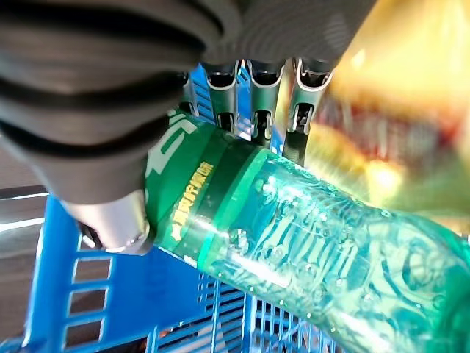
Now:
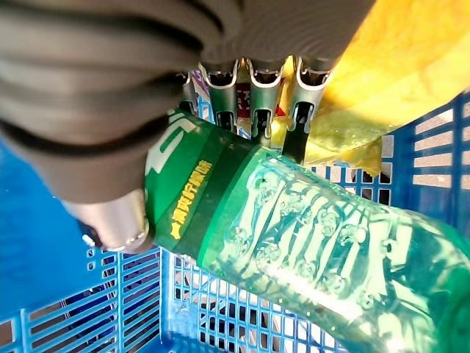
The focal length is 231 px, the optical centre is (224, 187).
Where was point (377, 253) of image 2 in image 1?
moved
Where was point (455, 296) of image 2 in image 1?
moved
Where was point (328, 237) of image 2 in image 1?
moved
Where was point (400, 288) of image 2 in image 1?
moved
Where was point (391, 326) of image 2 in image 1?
moved
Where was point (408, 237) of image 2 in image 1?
moved
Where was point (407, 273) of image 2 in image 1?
moved
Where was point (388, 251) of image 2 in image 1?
moved
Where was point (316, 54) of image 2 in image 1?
on the gripper
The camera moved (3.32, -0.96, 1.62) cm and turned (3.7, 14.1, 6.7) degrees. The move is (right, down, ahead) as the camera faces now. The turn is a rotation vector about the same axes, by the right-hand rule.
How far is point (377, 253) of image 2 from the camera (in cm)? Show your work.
In image 1: it moved, so can't triangulate
Estimated depth ≈ 8.2 cm
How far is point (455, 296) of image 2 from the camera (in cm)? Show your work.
In image 1: it moved, so can't triangulate
Estimated depth ≈ 7.3 cm
